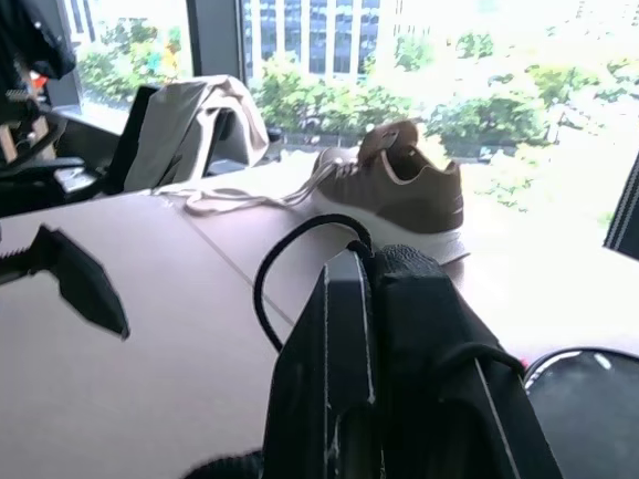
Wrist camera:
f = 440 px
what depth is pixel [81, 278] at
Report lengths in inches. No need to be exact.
about 9 inches
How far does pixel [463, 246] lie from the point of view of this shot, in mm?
about 411 millimetres
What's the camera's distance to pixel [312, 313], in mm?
about 68 millimetres
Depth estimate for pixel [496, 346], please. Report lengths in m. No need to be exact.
about 0.06 metres
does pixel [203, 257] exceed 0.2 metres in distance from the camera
yes
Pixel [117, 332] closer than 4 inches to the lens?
no
